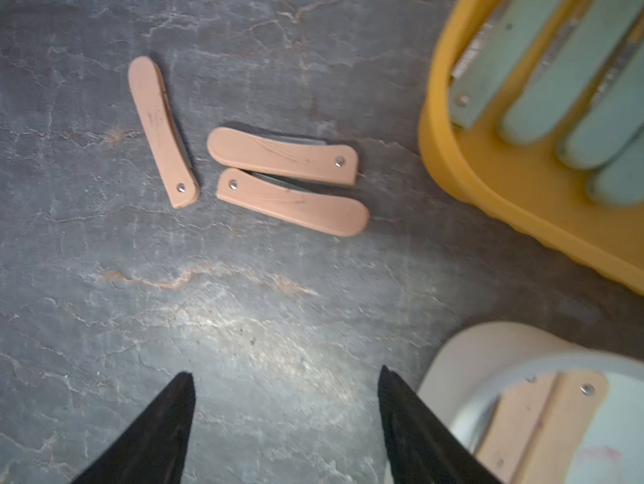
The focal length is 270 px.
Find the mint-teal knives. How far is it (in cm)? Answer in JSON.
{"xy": [575, 82], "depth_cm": 13.7}
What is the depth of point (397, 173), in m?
0.166
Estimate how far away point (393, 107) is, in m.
0.163
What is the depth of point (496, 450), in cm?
15.7
